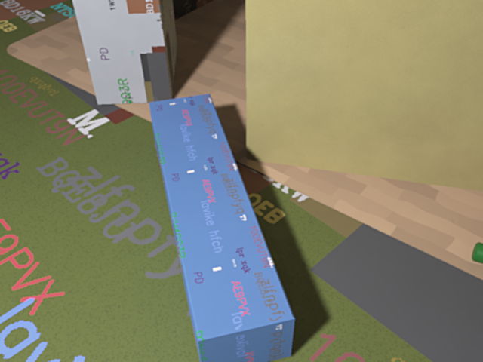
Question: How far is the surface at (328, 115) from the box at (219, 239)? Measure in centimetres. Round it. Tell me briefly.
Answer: About 11 centimeters.

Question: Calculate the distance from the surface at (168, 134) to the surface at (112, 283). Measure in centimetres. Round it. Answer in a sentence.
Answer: It's about 10 centimeters.

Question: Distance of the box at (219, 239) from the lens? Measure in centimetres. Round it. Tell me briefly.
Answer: 26 centimeters.

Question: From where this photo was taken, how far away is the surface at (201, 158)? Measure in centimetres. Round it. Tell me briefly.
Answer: Close to 30 centimeters.

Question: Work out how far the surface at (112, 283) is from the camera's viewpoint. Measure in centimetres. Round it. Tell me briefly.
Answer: 28 centimeters, roughly.

